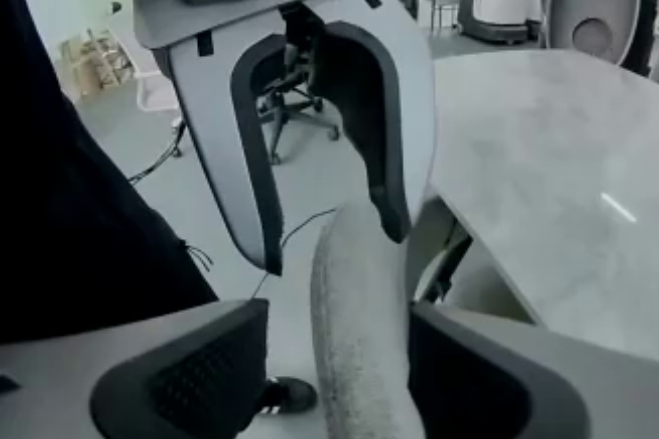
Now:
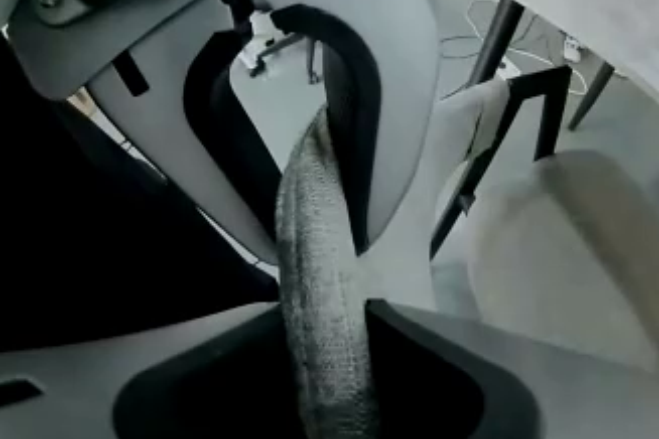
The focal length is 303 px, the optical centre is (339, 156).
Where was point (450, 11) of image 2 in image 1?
hidden
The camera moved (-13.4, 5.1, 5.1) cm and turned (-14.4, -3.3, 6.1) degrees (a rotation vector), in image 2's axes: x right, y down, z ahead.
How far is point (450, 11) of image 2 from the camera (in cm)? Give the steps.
Match in image 1: hidden, so can't triangulate
Estimated depth ≈ 178.4 cm
